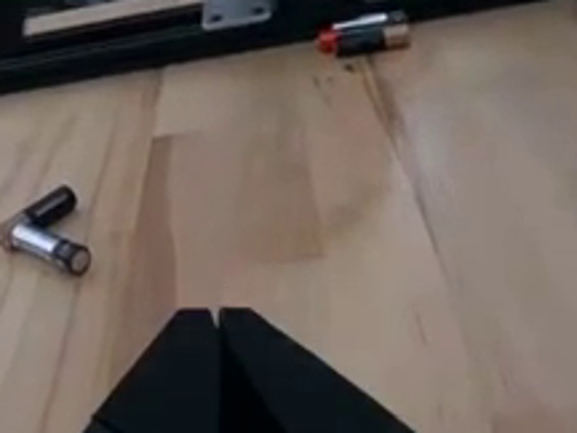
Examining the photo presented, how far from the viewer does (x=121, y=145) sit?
531mm

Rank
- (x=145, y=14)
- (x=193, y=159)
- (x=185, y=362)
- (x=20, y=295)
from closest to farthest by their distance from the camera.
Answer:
(x=185, y=362) < (x=20, y=295) < (x=193, y=159) < (x=145, y=14)

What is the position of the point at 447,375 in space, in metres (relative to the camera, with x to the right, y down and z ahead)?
(0.056, 0.058, 0.332)

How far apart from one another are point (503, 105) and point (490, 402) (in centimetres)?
23.1

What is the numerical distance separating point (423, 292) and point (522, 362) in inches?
2.15

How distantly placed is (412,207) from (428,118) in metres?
0.09

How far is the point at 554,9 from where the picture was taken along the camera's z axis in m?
0.62

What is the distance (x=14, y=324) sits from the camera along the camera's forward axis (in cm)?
38.8

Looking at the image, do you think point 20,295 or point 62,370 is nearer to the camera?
point 62,370

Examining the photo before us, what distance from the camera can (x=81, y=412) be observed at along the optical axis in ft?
1.09

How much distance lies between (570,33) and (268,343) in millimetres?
532

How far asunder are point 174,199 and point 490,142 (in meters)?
0.17

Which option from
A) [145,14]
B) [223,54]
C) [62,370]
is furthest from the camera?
[145,14]

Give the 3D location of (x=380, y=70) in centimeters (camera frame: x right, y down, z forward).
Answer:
(5.6, -9.3, 57.0)

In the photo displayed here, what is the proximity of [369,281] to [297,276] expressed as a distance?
0.03 meters

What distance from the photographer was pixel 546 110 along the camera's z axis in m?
0.49

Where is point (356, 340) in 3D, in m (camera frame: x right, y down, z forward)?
(0.025, 0.049, 0.352)

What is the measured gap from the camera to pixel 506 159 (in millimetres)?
457

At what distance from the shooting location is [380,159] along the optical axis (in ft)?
1.55

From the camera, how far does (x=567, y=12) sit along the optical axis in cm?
61.0

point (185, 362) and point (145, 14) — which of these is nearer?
point (185, 362)

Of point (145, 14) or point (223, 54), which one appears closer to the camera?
point (223, 54)

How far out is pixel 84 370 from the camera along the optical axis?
13.99 inches
